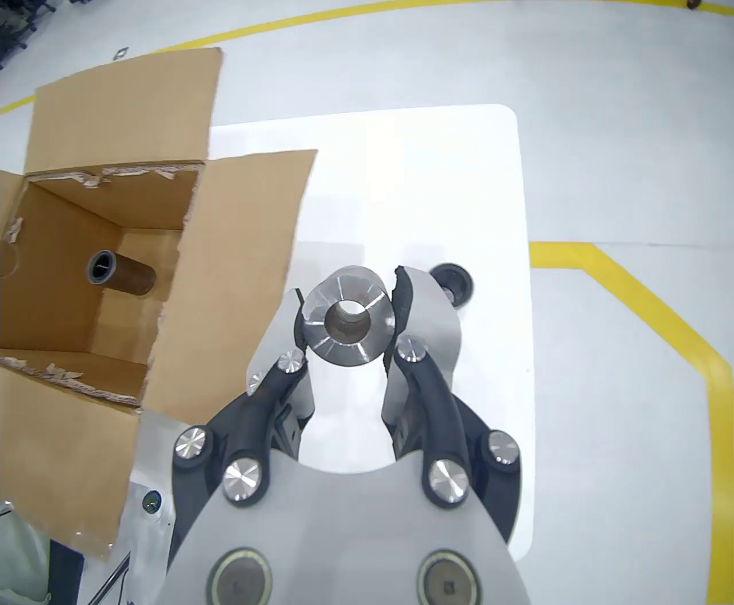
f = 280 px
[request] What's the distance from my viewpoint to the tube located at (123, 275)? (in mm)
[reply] approx. 373 mm
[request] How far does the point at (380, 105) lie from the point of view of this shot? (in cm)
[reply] approx. 122.0 cm
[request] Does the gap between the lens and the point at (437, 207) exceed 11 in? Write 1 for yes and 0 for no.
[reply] 1
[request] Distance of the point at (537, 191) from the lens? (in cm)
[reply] approx. 97.8 cm
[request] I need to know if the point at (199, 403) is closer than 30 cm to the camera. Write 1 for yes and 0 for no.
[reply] 1
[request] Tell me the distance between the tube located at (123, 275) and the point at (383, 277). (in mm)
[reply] approx. 364 mm
